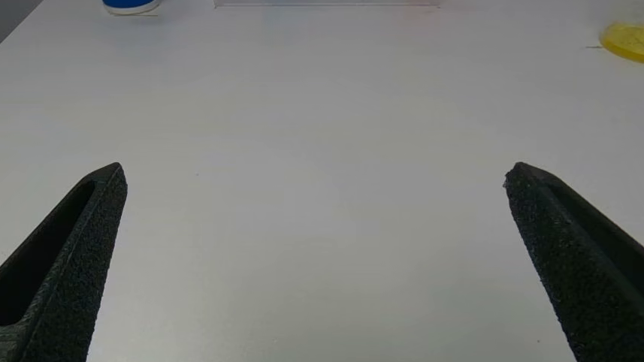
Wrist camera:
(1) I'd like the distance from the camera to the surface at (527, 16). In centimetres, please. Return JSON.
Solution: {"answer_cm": 51.9}
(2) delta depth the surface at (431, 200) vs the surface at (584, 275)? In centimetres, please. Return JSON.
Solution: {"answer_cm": 21.7}
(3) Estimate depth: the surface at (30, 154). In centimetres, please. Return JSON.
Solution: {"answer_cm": 33.0}
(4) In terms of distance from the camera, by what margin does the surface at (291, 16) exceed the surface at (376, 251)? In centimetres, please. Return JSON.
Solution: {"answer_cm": 23.3}
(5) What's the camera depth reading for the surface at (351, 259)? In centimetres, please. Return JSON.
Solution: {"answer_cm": 27.2}
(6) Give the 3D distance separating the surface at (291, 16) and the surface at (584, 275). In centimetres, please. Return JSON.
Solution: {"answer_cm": 46.6}
